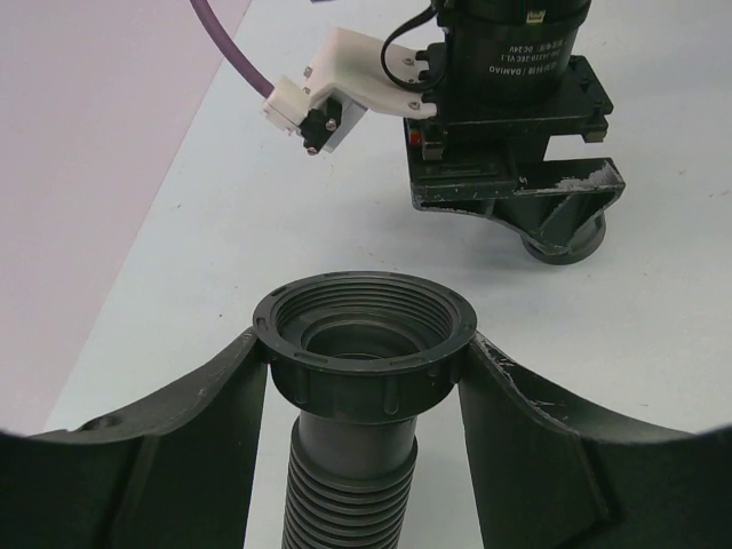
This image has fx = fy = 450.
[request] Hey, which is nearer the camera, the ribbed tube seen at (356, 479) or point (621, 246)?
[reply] The ribbed tube seen at (356, 479)
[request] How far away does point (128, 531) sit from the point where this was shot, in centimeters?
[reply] About 6.3 centimeters
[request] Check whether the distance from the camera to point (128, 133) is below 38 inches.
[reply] Yes
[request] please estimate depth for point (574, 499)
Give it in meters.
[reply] About 0.064 meters
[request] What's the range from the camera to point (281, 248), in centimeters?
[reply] About 44.3 centimeters
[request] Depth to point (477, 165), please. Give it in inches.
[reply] About 8.7 inches
